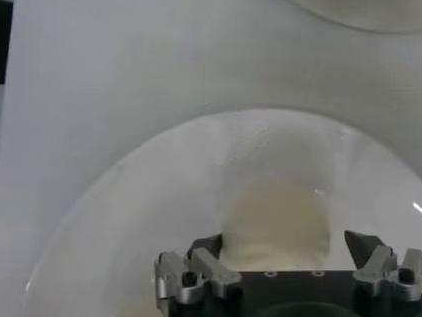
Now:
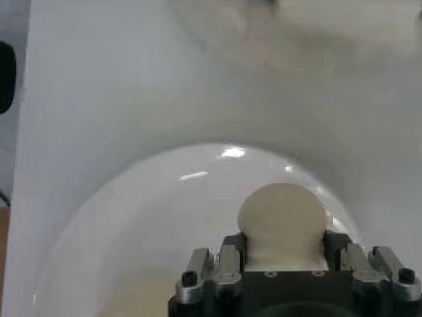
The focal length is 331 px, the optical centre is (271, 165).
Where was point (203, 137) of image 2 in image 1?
[247, 99]
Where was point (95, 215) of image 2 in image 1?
[102, 198]
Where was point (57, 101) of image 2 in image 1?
[55, 43]
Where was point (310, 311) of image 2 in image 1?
on the gripper
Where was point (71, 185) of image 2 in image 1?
[71, 156]
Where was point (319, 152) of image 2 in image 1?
[396, 125]
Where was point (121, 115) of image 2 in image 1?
[139, 65]
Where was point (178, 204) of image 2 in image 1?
[213, 187]
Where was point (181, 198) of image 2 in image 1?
[217, 179]
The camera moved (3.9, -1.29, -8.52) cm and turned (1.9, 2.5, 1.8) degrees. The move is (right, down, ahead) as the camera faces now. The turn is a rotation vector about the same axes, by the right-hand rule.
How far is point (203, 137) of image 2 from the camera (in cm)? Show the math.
Match in image 1: (247, 99)
Lens distortion: small
Without the rotation = (247, 99) rotated by (-1.9, -2.5, -1.8) degrees = (231, 111)
Disparity in x = 231 - 203 = 28 px
Pixels from centre = 231 - 271 = -40 px
Depth = (focal length * move right - pixels from centre * move ahead) / disparity = (331 * 3.9 - (-40) * (-8.52)) / 28 = (1290.9 - 340.8) / 28 = 950.1 / 28 = 33.9 cm
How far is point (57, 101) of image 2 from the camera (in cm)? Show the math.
Match in image 1: (55, 43)
Lens distortion: small
Without the rotation = (55, 43) rotated by (-1.9, -2.5, -1.8) degrees = (33, 59)
Disparity in y = 59 - 101 = -42 px
Pixels from centre = 59 - 165 = -106 px
Depth = (focal length * move down - pixels from centre * move ahead) / disparity = (331 * (-1.29) - (-106) * (-8.52)) / (-42) = (-426.99 - 903.12) / (-42) = -1330.11 / (-42) = 31.7 cm
